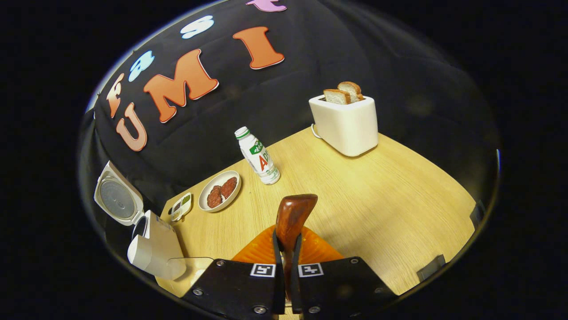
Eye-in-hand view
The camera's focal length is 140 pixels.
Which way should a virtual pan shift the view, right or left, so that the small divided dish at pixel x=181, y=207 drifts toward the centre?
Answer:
left
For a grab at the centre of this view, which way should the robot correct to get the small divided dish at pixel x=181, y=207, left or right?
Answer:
left
